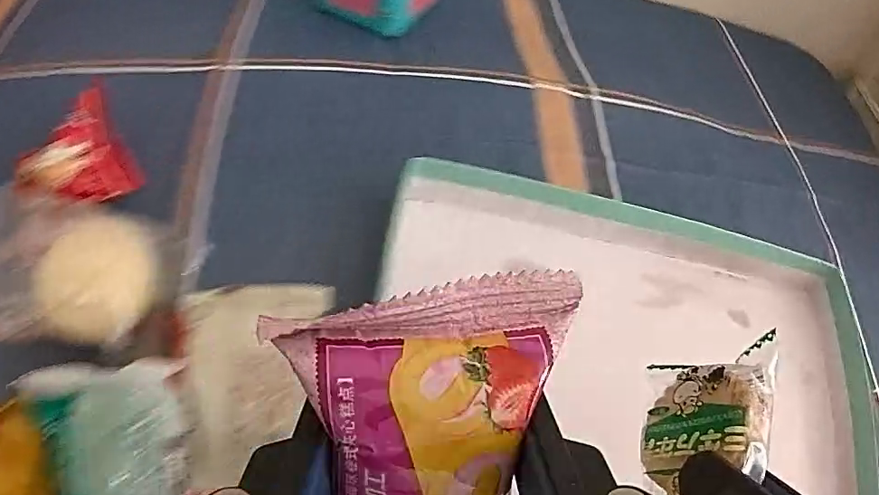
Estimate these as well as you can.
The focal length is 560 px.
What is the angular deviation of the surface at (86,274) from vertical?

About 72°

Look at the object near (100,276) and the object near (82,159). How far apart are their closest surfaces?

About 1.9 cm

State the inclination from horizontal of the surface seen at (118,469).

About 59°

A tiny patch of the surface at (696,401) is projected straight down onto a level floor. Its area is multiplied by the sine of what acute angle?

About 35°

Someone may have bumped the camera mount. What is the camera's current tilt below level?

About 57°

